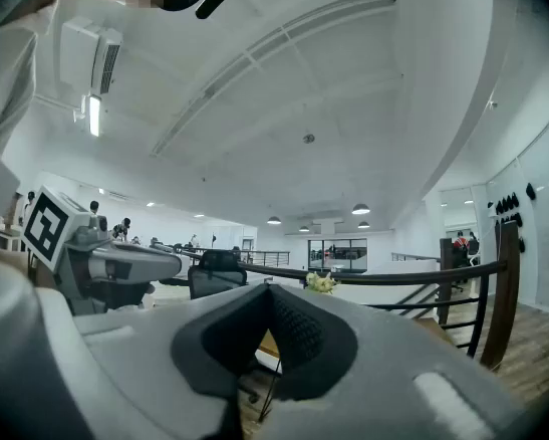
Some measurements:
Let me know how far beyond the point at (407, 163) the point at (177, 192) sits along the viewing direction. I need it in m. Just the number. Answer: 2.01
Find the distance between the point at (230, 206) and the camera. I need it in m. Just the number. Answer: 5.37
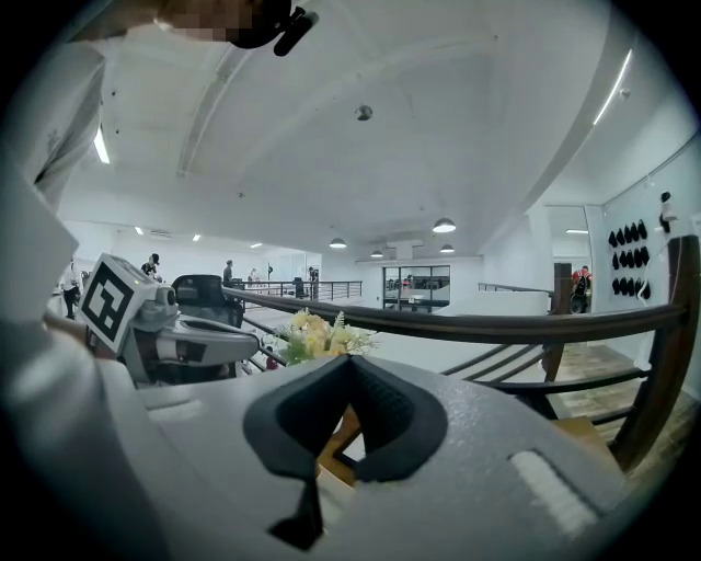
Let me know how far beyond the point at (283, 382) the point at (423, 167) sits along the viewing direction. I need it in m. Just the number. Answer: 2.60
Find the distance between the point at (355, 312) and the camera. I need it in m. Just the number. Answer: 0.60
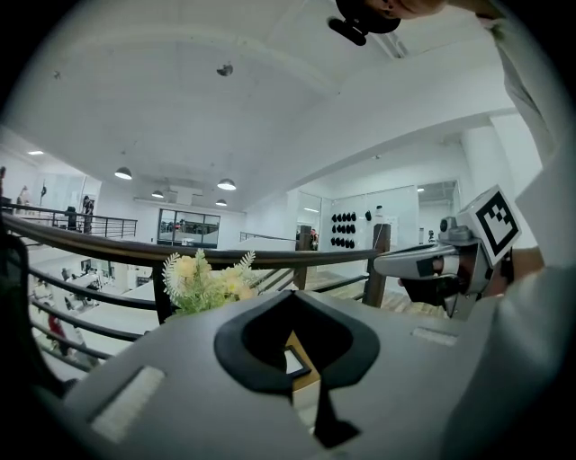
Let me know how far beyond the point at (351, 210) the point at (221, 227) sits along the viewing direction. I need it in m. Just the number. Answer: 1.42
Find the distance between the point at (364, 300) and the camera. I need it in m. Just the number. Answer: 1.08
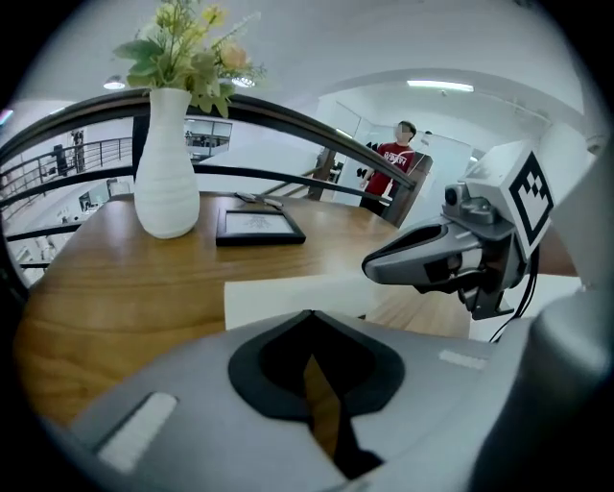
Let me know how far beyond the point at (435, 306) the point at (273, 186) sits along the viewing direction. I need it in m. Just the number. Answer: 1.76
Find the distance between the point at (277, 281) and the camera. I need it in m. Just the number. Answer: 0.18
